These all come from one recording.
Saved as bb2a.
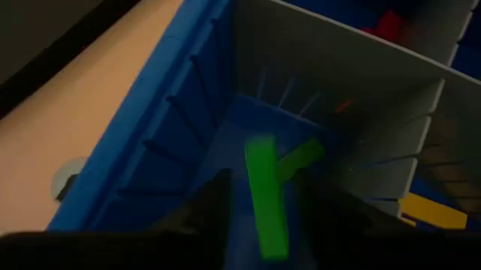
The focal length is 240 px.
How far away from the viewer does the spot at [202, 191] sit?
0.079 m
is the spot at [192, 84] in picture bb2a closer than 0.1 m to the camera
nope
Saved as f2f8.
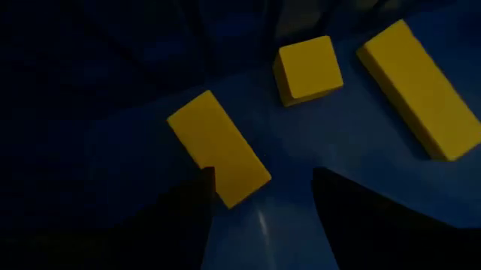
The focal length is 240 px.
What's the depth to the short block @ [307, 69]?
0.124 m
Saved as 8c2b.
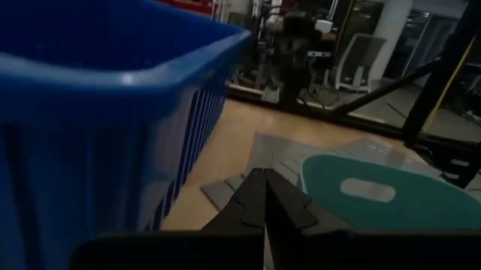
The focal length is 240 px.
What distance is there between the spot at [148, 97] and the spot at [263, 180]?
0.052 m
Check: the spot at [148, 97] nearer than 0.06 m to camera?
nope
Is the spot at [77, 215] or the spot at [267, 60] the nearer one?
the spot at [77, 215]
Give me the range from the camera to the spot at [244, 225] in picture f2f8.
0.136 m
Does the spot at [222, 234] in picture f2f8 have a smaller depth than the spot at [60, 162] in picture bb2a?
yep
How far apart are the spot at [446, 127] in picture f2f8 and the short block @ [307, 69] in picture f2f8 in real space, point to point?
0.088 m
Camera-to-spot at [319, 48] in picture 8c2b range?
0.531 m
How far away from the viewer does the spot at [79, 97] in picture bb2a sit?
0.382 m
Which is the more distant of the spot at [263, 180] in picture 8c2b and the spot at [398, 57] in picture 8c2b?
the spot at [398, 57] in picture 8c2b
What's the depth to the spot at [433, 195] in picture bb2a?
0.329 m
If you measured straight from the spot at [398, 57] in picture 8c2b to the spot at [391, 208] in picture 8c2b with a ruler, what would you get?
5.814 m
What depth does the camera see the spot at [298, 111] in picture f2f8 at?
0.146 m
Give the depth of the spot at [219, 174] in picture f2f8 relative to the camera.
0.115 m
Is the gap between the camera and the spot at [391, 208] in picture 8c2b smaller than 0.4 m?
yep
